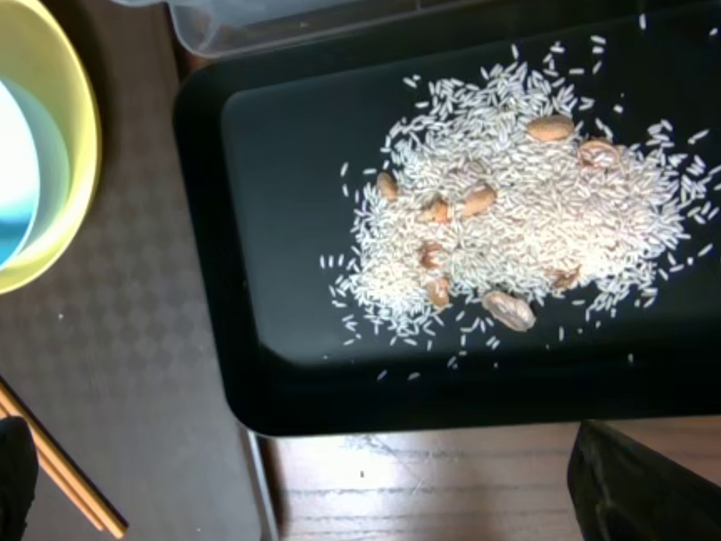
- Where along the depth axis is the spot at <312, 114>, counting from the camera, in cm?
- 27.7 centimetres
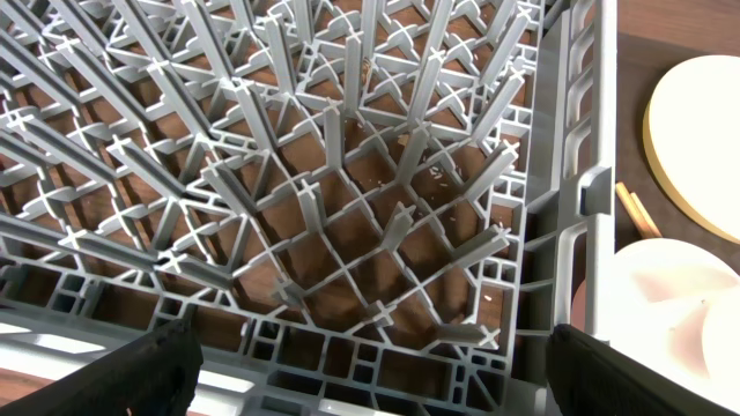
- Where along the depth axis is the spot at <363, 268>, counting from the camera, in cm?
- 27.6 centimetres
